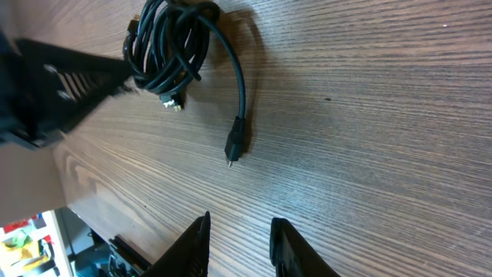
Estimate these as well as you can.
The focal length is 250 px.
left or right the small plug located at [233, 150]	left
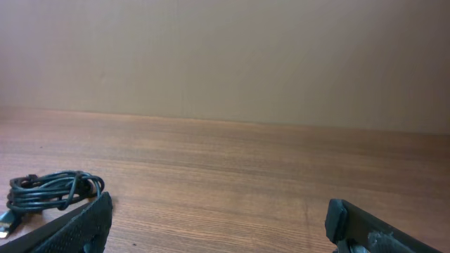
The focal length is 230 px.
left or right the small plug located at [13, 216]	left
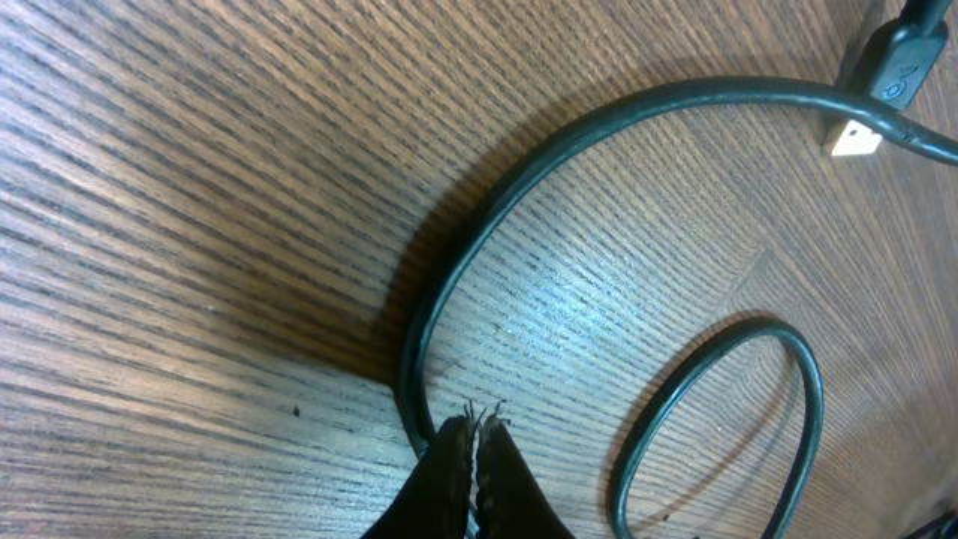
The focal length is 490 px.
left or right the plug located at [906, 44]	right
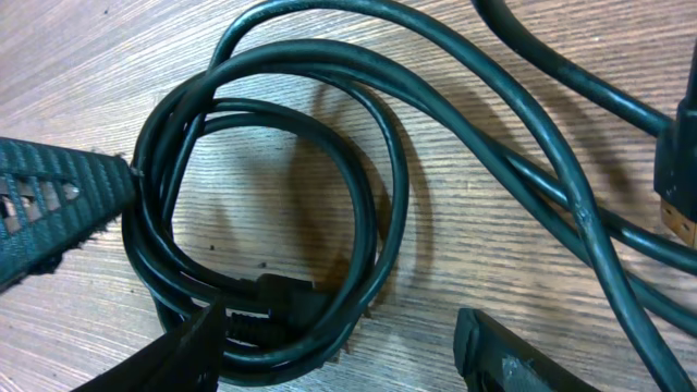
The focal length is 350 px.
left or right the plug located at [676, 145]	right
